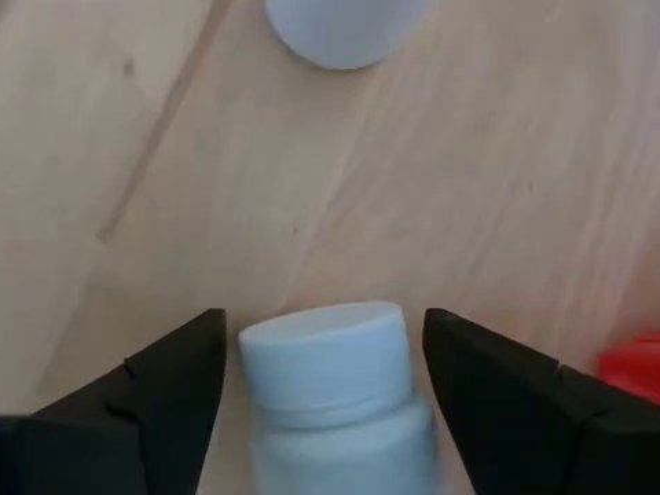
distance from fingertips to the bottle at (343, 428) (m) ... 0.028
